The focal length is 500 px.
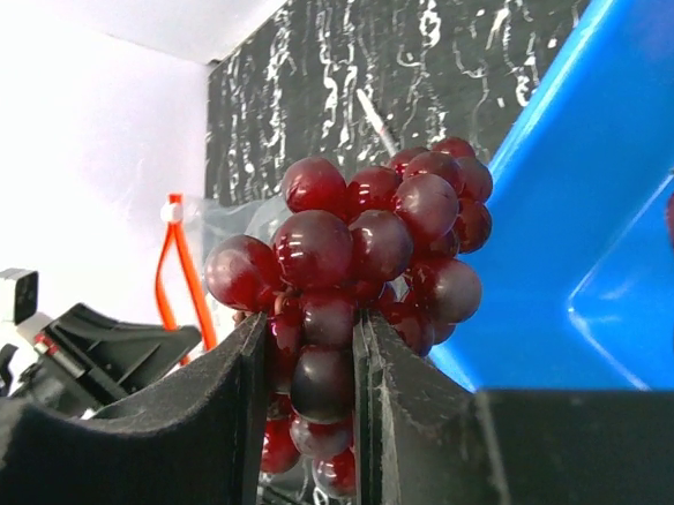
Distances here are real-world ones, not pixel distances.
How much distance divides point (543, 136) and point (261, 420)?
230mm

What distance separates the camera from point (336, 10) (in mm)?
648

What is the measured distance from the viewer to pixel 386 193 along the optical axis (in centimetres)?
14.5

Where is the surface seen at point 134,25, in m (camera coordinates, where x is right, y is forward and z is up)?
(-0.350, 0.866, 0.392)

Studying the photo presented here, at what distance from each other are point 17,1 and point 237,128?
401 mm

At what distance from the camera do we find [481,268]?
322 millimetres

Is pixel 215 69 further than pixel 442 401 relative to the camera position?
Yes

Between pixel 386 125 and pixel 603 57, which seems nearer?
pixel 603 57

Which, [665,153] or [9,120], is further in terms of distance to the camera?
[9,120]

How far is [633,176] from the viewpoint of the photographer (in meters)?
0.318

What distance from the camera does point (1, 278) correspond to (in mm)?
410

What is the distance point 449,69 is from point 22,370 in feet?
1.582

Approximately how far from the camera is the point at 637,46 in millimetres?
257

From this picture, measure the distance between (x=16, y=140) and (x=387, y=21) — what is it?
0.616 m

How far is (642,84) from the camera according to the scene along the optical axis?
274 millimetres

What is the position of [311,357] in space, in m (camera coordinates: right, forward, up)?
(-0.006, 0.123, -0.026)

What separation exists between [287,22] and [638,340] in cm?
64.4

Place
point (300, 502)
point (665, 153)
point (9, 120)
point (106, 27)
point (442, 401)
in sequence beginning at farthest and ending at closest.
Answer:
point (106, 27) > point (9, 120) > point (300, 502) > point (665, 153) > point (442, 401)

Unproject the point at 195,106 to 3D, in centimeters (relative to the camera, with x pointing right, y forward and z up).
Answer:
(-27.6, 98.1, 28.5)

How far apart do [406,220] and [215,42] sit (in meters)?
0.885

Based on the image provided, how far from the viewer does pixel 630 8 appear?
0.793 ft

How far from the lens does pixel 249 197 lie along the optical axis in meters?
0.794

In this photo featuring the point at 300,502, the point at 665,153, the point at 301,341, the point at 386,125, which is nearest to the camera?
the point at 301,341
